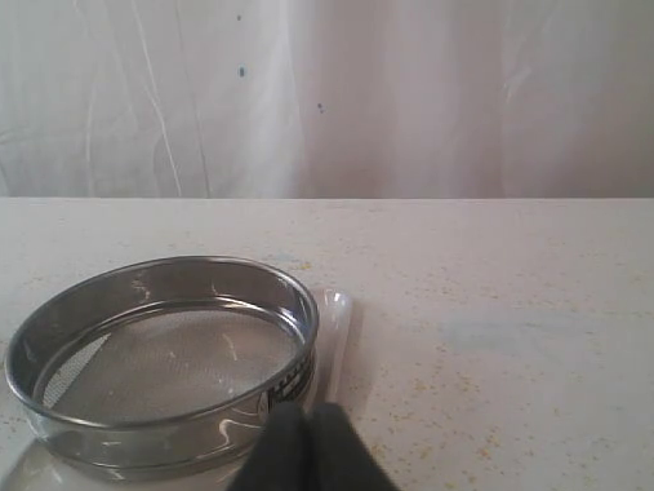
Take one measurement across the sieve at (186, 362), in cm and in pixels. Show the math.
True span: about 18.5 cm
Opposite edges: (20, 400), (317, 334)
Span in pixels = sqrt((317 - 20)^2 + (400 - 334)^2) = 304 px
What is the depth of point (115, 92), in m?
0.86
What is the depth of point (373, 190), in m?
0.82
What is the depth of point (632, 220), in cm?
62.9
